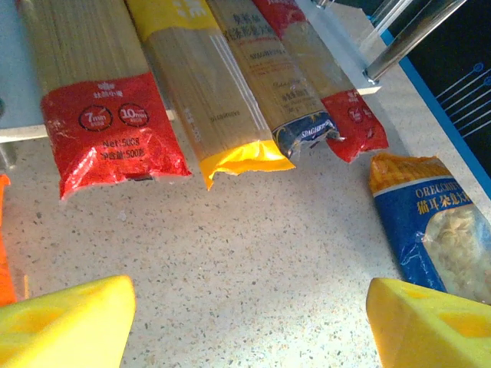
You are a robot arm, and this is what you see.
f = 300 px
Compute the lateral displacement of the metal leg at pixel column 437, row 11 from the center of the fingertips. Tell me briefly.
Approximately 0.221 m to the right.
how far till the fingertips are even with the metal leg at pixel column 437, row 11
Answer in a sentence.
It's 0.343 m.
